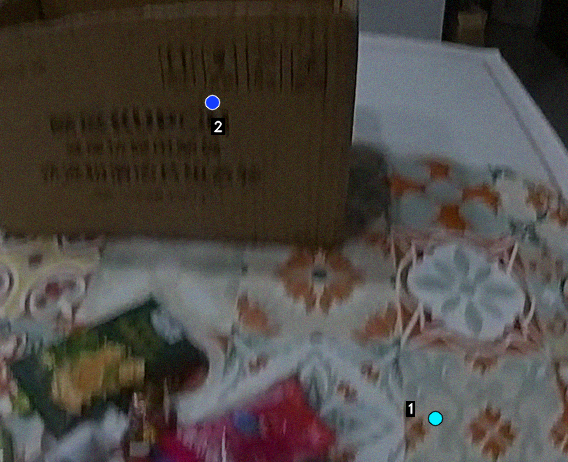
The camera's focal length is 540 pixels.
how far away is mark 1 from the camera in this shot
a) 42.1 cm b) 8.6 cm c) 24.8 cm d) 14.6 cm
c) 24.8 cm
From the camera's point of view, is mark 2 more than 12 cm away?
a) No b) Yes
b) Yes
